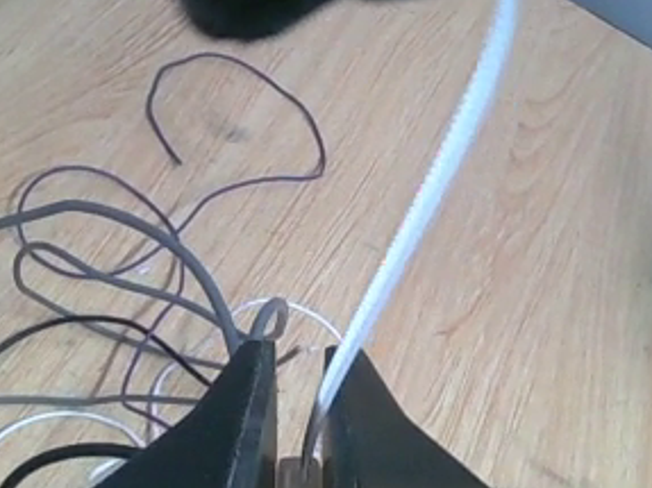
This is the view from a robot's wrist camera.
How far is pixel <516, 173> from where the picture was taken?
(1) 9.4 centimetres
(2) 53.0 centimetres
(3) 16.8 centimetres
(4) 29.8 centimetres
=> (2)
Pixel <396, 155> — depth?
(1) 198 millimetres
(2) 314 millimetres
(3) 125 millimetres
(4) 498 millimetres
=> (4)
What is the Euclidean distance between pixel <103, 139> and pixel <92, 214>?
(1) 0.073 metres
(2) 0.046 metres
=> (2)
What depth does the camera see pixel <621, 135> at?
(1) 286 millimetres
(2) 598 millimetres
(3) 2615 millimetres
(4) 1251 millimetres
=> (2)
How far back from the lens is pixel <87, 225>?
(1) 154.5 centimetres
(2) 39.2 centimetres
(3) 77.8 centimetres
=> (2)
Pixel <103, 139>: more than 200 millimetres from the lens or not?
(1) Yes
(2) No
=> (1)
